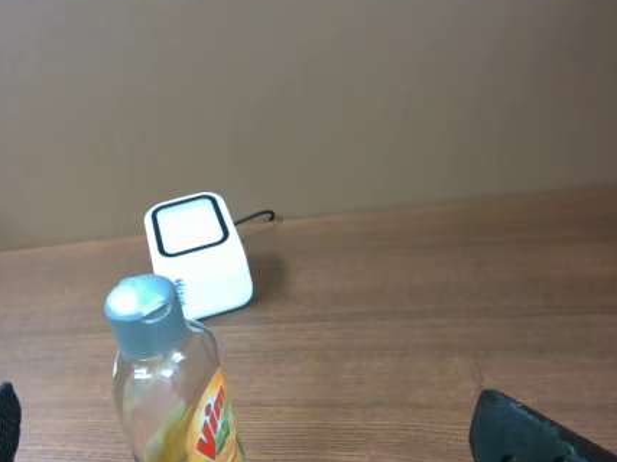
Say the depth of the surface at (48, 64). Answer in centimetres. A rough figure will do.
55 centimetres
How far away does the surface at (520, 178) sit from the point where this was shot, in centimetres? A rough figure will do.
60 centimetres
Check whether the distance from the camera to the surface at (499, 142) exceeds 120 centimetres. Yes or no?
No
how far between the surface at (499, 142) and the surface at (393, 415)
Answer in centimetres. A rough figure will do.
38 centimetres
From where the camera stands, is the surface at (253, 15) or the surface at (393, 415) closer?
The surface at (393, 415)
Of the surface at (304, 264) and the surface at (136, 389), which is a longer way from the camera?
The surface at (304, 264)
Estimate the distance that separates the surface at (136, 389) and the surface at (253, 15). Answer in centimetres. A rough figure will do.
45 centimetres
